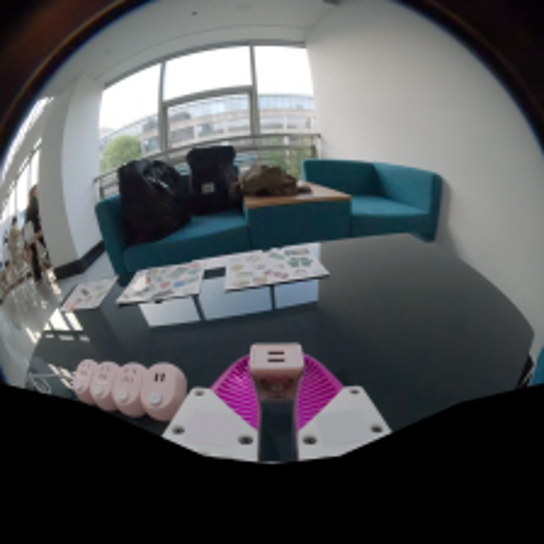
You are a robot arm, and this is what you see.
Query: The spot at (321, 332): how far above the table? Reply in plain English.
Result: Its height is 0.000 m.
